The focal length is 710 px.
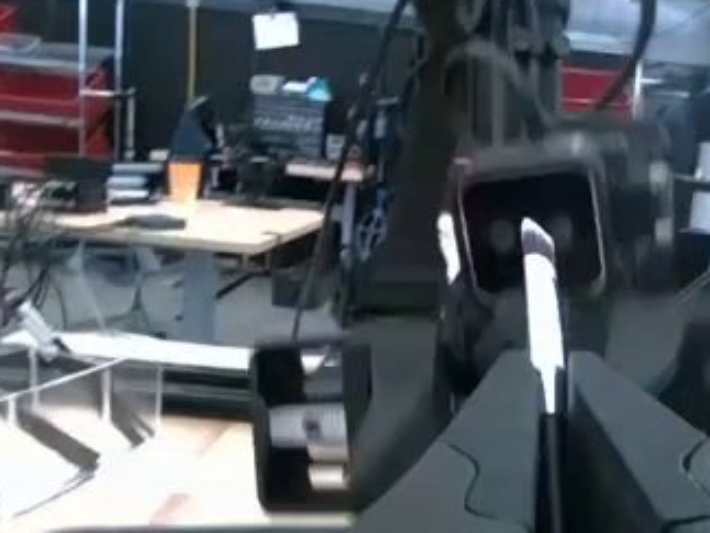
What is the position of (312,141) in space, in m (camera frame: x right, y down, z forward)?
(-0.228, -0.725, 4.234)

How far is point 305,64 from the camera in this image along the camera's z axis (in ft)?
14.050

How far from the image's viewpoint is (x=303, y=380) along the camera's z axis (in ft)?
0.766

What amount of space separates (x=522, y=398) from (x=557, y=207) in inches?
5.48

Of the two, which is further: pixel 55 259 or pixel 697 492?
pixel 55 259

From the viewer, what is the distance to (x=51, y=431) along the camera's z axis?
49.2 centimetres

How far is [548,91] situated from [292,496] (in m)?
0.247

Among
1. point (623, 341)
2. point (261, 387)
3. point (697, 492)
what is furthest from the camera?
point (261, 387)

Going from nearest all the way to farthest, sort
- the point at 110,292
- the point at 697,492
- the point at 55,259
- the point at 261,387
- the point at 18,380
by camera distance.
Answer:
the point at 697,492
the point at 261,387
the point at 18,380
the point at 55,259
the point at 110,292

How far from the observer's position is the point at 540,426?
8.0cm

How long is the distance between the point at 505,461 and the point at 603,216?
0.155 metres

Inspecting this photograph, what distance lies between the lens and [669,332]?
0.170m

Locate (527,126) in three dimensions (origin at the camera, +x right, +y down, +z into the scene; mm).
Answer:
(89, -73, 359)

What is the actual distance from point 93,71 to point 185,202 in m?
2.606

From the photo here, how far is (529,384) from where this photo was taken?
9.0 centimetres

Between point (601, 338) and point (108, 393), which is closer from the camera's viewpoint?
point (601, 338)

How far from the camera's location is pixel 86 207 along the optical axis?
2.026 meters

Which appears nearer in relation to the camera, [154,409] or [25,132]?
[154,409]

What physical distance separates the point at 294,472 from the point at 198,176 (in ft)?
7.140

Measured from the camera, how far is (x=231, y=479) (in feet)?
1.700

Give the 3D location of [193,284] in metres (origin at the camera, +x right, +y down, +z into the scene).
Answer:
(-0.476, 0.053, 2.292)

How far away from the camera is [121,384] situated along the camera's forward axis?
0.539 meters

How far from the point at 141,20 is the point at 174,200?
8.782ft
